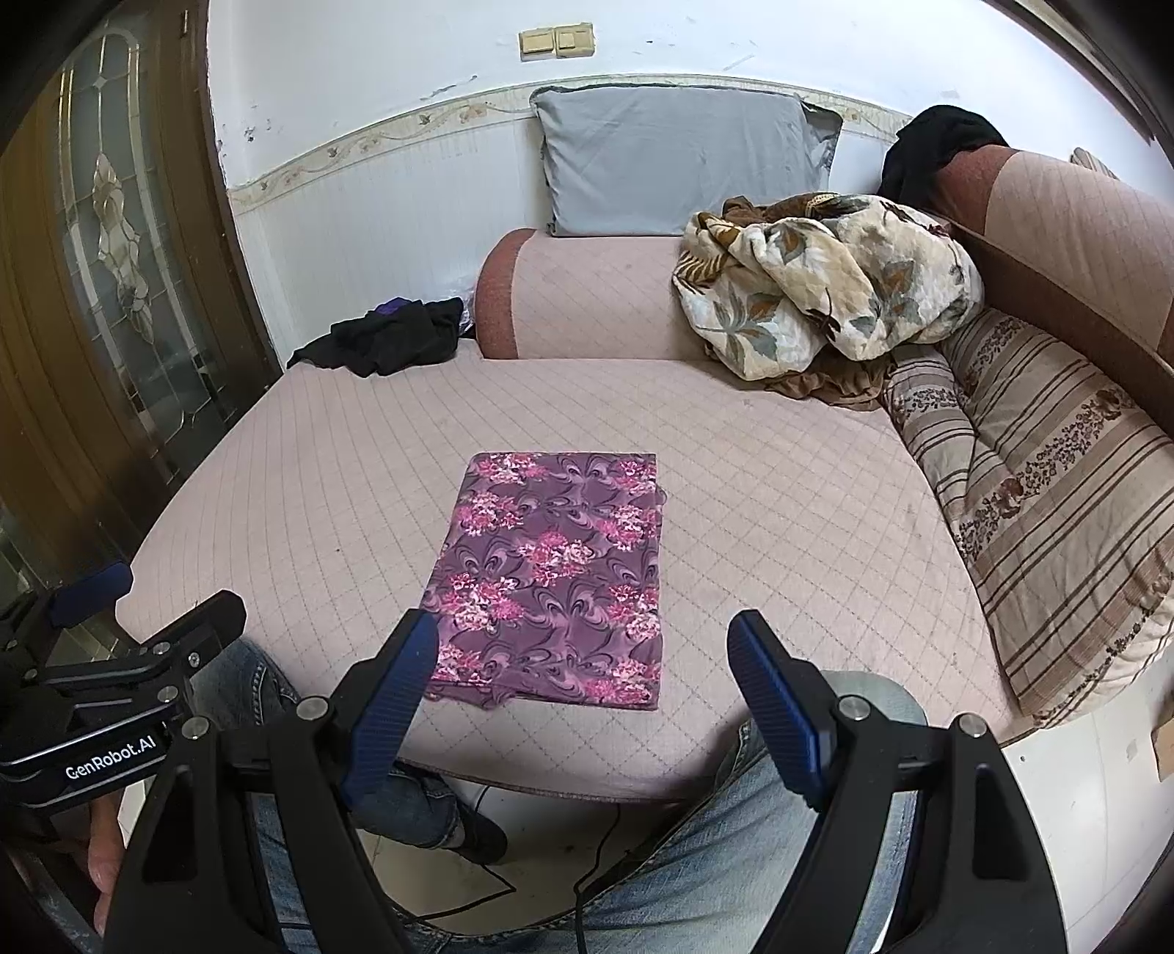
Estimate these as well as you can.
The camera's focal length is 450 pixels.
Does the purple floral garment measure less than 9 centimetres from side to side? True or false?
False.
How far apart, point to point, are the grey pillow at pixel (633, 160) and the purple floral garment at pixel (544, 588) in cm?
77.4
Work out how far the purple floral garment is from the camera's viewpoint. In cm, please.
42.7
